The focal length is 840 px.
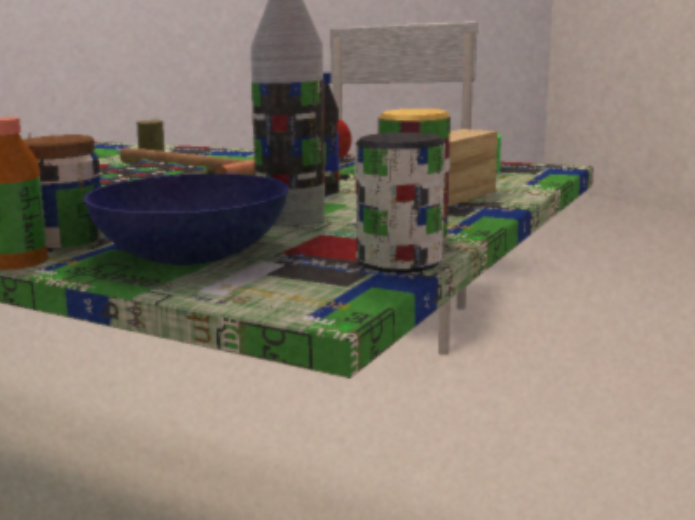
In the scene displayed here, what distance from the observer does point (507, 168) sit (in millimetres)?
1213

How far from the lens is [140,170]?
3.505ft

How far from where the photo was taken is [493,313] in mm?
2612

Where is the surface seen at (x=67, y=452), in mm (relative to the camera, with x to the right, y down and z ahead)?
(-594, 412, 1726)

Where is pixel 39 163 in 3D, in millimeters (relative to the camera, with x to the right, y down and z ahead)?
(-292, -93, 764)

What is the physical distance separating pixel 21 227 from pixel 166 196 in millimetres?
168

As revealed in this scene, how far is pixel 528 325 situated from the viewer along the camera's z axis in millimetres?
2512

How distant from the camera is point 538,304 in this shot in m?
2.69

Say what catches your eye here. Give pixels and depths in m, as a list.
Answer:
- bottle (289, 89): 0.850 m
- bowl (187, 229): 0.689 m

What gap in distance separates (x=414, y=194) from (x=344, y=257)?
0.10m

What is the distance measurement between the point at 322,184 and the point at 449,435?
1079 millimetres

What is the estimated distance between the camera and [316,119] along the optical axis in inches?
34.43

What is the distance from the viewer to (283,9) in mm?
844

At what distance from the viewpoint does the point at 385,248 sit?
0.71m
